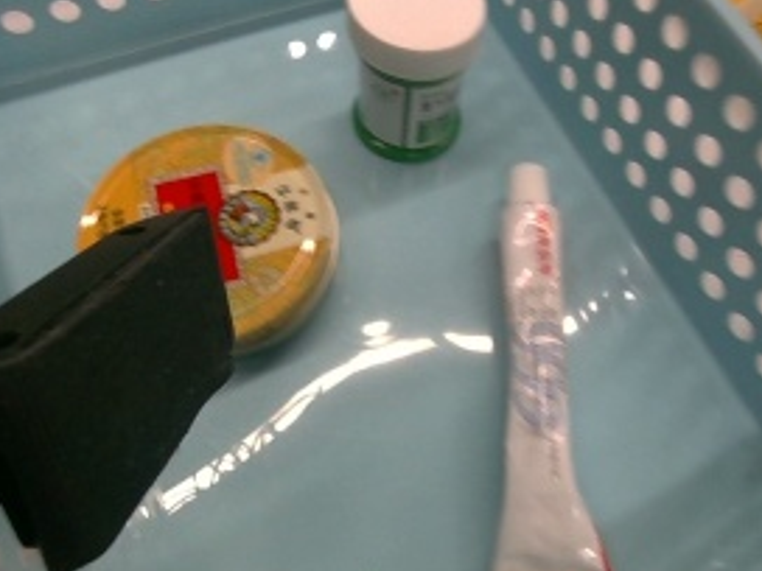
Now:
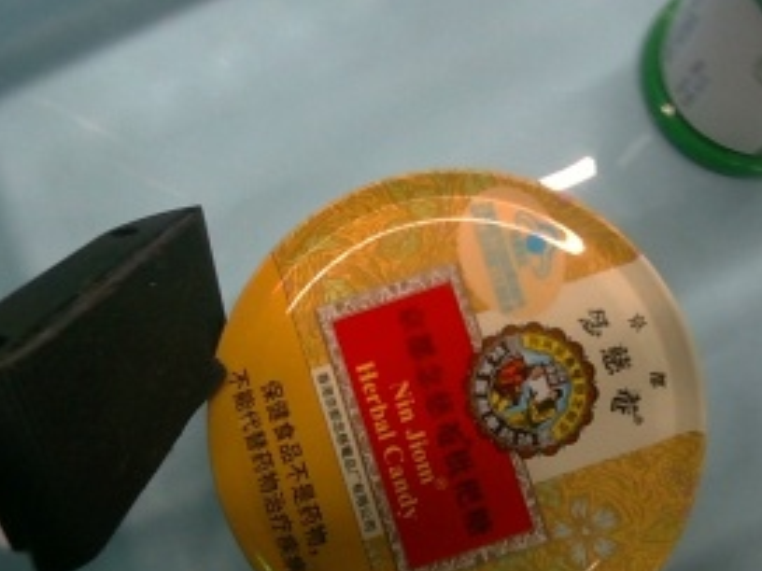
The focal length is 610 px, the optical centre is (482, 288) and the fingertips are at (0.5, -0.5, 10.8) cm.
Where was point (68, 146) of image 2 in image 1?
[26, 134]
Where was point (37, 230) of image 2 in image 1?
out of view
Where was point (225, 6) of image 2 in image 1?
[134, 73]
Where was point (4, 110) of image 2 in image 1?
out of view
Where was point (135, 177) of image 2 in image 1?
[65, 149]
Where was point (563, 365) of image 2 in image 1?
[265, 208]
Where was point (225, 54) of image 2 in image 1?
[129, 94]
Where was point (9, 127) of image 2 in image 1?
out of view
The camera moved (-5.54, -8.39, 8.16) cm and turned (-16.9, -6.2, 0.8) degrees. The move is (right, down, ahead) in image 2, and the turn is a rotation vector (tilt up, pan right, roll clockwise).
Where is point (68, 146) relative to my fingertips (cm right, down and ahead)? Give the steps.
Same point in image 1: (26, 134)
Lens distortion: small
With the camera's turn undone = (26, 134) rotated by (16.9, 6.2, -0.8) degrees = (71, -52)
Shift in y = -52 - 146 = -198 px
Pixels from centre = -52 - 288 = -340 px
Depth = (focal length * move down - pixels from centre * move ahead) / shift = (610 * (-8.39) - (-340) * 8.16) / (-198) = (-5117.9 - (-2774.4)) / (-198) = -2343.5 / (-198) = 11.8 cm
Right of the camera = (x - centre x) * depth / focal length = (68 - 482) * 11.8 / 610 = -8.0 cm
Down from the camera = (y - centre y) * depth / focal length = (146 - 288) * 11.8 / 610 = -2.7 cm
From the fingertips = (right, down, depth) - fingertips = (-8.0, -2.7, 11.8) - (0.5, -0.5, 10.8) = (-8.5, -2.2, 1.0) cm
If I closed now, would that point be between the fingertips? no
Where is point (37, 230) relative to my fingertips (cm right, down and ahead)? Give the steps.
Same point in image 1: out of view, so can't triangulate
Depth ≈ 11.4 cm
Right of the camera = (x - centre x) * depth / focal length = (37 - 482) * 11.4 / 610 = -8.3 cm
Down from the camera = (y - centre y) * depth / focal length = (230 - 288) * 11.4 / 610 = -1.1 cm
From the fingertips = (right, down, depth) - fingertips = (-8.3, -1.1, 11.4) - (0.5, -0.5, 10.8) = (-8.8, -0.6, 0.6) cm
If I closed now, would that point be between the fingertips? no
